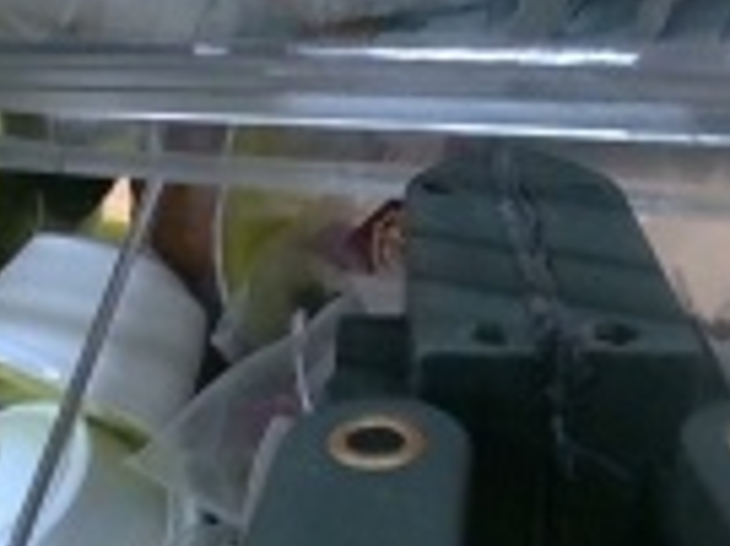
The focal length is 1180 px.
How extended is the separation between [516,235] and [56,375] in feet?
0.409

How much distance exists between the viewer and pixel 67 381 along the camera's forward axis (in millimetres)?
203

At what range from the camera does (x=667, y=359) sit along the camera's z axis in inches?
3.13

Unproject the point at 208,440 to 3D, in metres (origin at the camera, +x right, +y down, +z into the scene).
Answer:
(-0.027, 0.028, 0.206)

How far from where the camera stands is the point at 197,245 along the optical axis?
0.225m

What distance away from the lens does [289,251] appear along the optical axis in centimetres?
22.0

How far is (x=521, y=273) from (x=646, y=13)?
62 millimetres

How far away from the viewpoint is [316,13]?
0.143 metres

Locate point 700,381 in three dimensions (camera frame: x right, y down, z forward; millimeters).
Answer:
(23, 7, 80)

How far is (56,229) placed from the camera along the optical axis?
227 millimetres

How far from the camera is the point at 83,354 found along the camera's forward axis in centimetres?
19.4

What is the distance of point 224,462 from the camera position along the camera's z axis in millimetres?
202

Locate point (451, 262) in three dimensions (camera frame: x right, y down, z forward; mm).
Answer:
(7, -1, 93)

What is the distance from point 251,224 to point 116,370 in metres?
0.038

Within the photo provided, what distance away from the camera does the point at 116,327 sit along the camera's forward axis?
20.9cm
